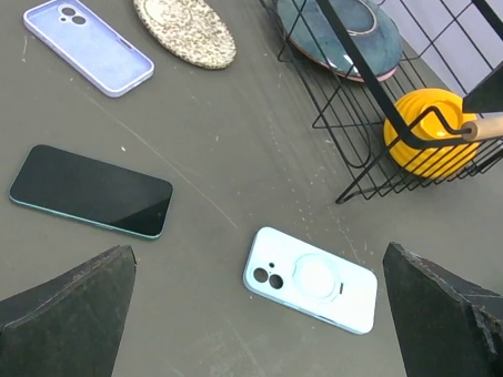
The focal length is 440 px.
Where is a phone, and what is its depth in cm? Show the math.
Location: (62, 183)
Opposite edges: (19, 171), (167, 212)
Apparent span = √((167 - 19)² + (212 - 171)²) = 154 px
Real span ≈ 14.6 cm
Distance from the camera = focal length · real span / apparent span = 440 · 14.6 / 154 = 41.7 cm
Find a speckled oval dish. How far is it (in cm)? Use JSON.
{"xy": [175, 16], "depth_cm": 60.0}
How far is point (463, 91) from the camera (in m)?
0.79
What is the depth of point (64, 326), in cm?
9.9
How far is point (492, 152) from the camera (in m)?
0.66
